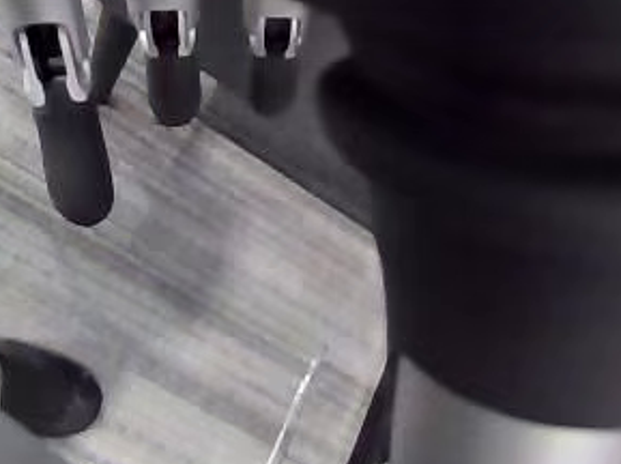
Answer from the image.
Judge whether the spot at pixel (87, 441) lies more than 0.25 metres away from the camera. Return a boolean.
true
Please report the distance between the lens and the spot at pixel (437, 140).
Somewhere near 6.1 centimetres.
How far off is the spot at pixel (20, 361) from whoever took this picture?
Looks like 51.1 centimetres.
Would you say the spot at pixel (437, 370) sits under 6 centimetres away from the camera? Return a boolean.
false
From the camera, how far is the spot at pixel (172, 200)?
I'd estimate 58.9 centimetres.
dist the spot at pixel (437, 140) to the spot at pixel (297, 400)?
It comes to 60.5 centimetres.
